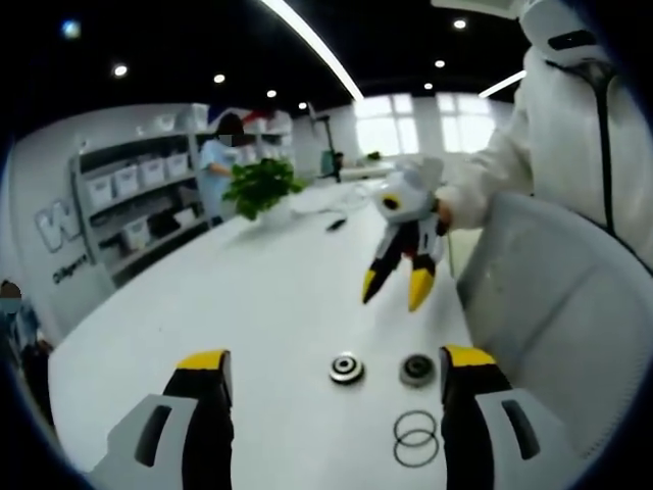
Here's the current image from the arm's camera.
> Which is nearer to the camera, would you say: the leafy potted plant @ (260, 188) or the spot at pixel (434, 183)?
the spot at pixel (434, 183)
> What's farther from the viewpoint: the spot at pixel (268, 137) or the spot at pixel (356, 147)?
the spot at pixel (356, 147)
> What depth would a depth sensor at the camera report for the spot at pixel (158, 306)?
0.443m
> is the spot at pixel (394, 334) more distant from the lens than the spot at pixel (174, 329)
no
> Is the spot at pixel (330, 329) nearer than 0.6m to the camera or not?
yes
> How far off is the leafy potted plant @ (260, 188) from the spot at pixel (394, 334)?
0.715m
